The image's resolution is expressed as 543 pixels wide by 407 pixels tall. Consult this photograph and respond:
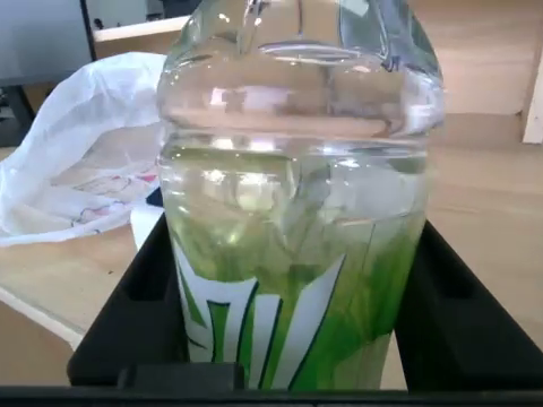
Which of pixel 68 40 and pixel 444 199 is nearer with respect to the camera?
pixel 444 199

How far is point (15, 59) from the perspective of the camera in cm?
75.9

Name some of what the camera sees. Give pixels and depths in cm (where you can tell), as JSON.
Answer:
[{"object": "green bottle", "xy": [295, 215]}, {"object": "shopping bag", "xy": [70, 158], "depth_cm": 52.6}]

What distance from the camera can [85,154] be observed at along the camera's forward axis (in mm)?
552

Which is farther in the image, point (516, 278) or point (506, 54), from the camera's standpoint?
point (506, 54)

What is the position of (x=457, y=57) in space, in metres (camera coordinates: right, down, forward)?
(0.247, -0.195, 0.494)

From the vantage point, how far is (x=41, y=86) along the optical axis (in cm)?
83.3

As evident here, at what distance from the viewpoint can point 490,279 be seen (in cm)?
24.8

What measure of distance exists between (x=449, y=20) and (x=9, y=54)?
838 millimetres

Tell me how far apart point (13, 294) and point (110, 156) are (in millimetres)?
300

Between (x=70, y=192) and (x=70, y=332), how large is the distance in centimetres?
27.3

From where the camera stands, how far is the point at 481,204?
0.322 m

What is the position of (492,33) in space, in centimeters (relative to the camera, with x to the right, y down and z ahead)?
(27.3, -21.1, 46.0)

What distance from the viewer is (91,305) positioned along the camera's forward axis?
283mm

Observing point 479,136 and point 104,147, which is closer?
point 479,136

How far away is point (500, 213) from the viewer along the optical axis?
12.08 inches

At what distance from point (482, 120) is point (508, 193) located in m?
0.190

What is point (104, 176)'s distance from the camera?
518 millimetres
